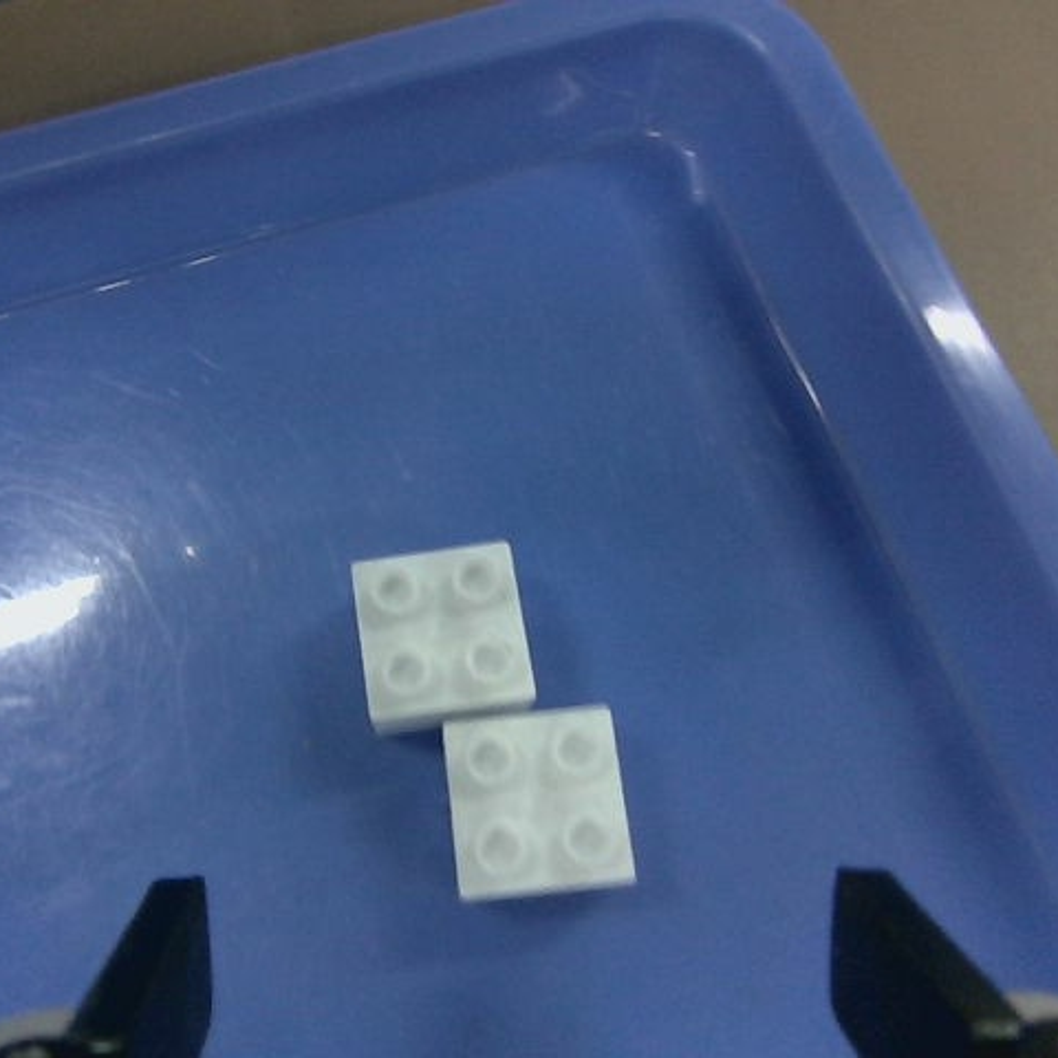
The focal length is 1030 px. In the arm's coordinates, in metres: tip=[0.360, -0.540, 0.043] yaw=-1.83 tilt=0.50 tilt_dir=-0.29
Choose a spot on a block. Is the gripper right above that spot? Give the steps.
Block: at (534, 776)
Going straight down, the gripper lands at: (504, 905)
Error right in the image ≈ 0.006 m
Error up in the image ≈ 0.022 m
Image right, in the arm's axes = (cos(yaw), sin(yaw)) = (cos(-1.83), sin(-1.83)) = (-0.256, -0.967)
Image up, in the arm's axes = (-sin(yaw), cos(yaw)) = (0.967, -0.256)
Move = error right × image right + error up × image up = 0.006 × (-0.256, -0.967) + 0.022 × (0.967, -0.256) = (0.020, -0.011) m
Target = tip + move = (0.360, -0.540) + (0.020, -0.011) = (0.380, -0.551) m
Distance to move = √(0.020² + (-0.011)²) = 0.023 m
Lined up (within 0.02 m)? 0.023 ≥ 0.02, so no
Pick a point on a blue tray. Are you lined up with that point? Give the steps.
Blue tray: at (574, 281)
Going straight down, the gripper lands at: (504, 905)
Error right in the image ≈ 0.023 m
Error up in the image ≈ 0.142 m
Image right, in the arm's axes = (cos(yaw), sin(yaw)) = (cos(-1.83), sin(-1.83)) = (-0.256, -0.967)
Image up, in the arm's axes = (-sin(yaw), cos(yaw)) = (0.967, -0.256)
Move = error right × image right + error up × image up = 0.023 × (-0.256, -0.967) + 0.142 × (0.967, -0.256) = (0.131, -0.059) m
Target = tip + move = (0.360, -0.540) + (0.131, -0.059) = (0.491, -0.599) m
Distance to move = √(0.131² + (-0.059)²) = 0.144 m
Lined up (within 0.02 m)? 0.144 ≥ 0.02, so no
